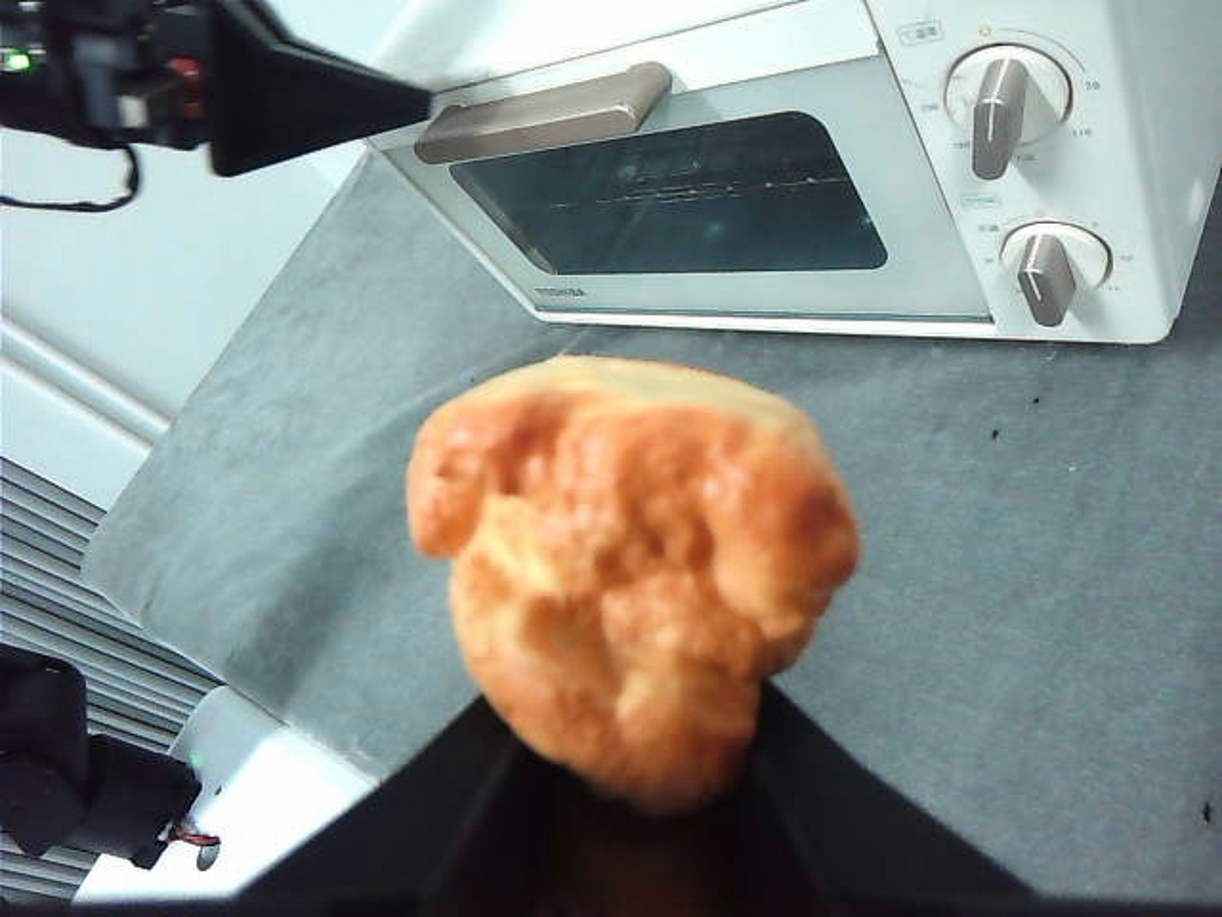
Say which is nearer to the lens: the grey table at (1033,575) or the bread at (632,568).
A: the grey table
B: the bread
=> B: the bread
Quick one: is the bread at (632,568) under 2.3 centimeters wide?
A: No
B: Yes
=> A: No
